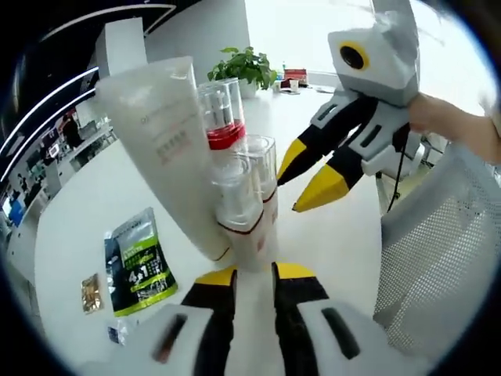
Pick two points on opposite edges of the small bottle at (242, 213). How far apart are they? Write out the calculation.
Actual size ≈ 3.1 cm
Opposite edges: (216, 217), (263, 211)
Size in the image = √((263 - 216)² + (217 - 211)²) = 47 px
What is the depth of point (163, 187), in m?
0.080
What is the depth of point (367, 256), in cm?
14.9
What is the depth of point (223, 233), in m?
0.129
